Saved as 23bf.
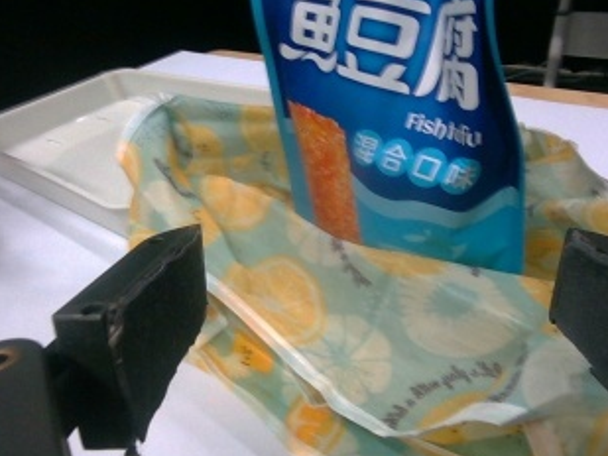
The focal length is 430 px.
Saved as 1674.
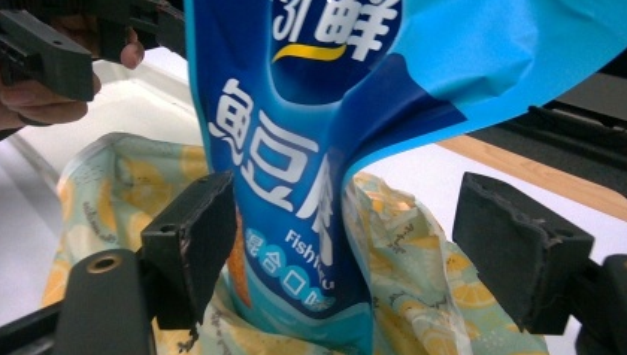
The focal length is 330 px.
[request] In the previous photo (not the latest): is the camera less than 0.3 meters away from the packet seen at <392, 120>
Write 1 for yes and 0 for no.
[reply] 1
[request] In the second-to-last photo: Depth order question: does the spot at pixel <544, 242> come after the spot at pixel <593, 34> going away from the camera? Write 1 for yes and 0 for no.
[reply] 0
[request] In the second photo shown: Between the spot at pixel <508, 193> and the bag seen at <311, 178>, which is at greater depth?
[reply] The bag seen at <311, 178> lies farther out.
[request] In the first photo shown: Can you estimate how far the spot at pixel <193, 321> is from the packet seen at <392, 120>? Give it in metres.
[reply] My estimate is 0.121 meters.
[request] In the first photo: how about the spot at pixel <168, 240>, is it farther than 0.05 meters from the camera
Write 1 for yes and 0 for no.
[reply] 1
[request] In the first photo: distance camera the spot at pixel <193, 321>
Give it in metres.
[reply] Roughly 0.089 meters.
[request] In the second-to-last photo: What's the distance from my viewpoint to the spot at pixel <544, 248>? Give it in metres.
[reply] The spot at pixel <544, 248> sits about 0.192 meters away.
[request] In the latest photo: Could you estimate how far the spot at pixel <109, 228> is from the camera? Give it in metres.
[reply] I'd say 0.191 meters.
